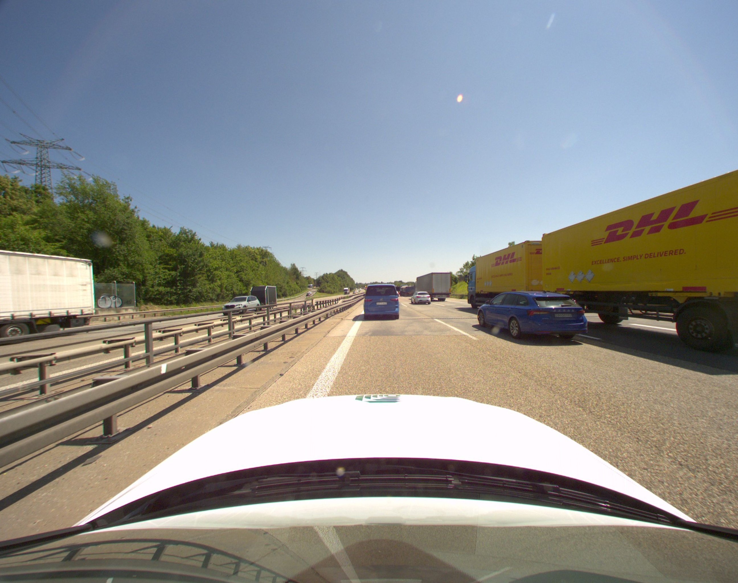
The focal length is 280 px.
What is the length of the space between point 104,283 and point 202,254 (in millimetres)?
27631

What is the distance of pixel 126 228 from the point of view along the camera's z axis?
2789cm

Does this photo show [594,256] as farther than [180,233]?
No

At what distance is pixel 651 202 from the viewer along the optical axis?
25.3 ft

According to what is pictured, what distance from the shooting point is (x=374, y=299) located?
45.7ft

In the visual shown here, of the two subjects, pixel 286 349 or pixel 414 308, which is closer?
pixel 286 349

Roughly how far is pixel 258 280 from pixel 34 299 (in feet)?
217

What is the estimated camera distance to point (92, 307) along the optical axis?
14862mm

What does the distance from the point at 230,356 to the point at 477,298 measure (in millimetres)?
20013

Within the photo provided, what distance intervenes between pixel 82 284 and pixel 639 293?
24.2 m

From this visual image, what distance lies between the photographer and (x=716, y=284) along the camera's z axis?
6251 mm

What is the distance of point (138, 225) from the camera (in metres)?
29.3

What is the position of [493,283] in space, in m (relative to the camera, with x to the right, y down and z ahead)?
(7.99, -0.40, 18.52)

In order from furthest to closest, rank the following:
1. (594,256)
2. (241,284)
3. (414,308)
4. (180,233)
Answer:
(241,284), (180,233), (414,308), (594,256)

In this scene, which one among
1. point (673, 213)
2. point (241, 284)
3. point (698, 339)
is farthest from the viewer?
point (241, 284)

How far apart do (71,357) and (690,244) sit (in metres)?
13.3

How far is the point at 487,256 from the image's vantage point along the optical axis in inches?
767

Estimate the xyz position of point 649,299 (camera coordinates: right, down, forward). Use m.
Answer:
(8.37, 0.27, 8.38)

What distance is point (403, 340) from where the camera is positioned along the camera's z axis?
818 cm

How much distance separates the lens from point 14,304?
11.7m

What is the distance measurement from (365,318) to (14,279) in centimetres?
1515

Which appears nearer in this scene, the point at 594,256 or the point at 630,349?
the point at 630,349

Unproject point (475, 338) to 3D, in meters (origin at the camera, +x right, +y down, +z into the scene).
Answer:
(3.11, 1.47, 8.49)
